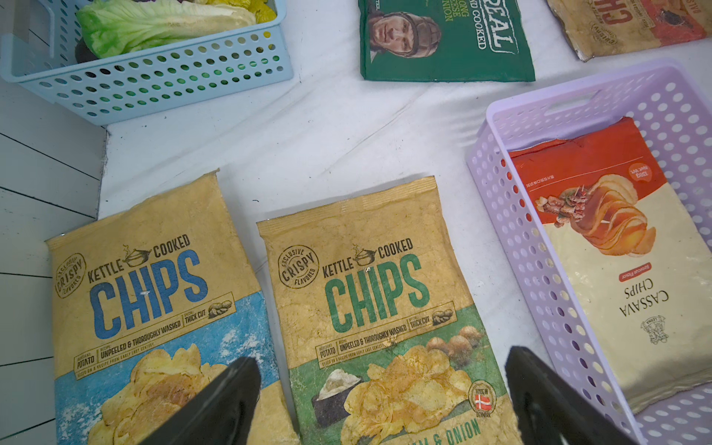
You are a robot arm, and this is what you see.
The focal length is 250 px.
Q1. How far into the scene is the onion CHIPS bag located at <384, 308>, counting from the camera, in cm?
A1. 26.6

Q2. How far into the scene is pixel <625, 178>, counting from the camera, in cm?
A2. 30.8

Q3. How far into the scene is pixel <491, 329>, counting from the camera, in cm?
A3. 27.7

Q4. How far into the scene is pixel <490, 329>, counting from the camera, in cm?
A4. 27.7

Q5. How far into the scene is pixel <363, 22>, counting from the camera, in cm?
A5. 36.8

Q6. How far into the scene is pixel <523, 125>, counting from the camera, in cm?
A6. 29.1

